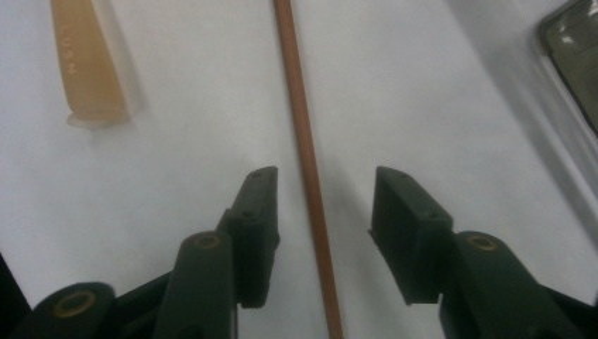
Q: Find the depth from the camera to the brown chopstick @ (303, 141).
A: 12.9 cm
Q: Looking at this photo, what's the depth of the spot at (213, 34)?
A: 13.2 cm
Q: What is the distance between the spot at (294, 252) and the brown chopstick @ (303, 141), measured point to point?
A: 4.7 cm
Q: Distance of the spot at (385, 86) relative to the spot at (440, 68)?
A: 2.5 cm
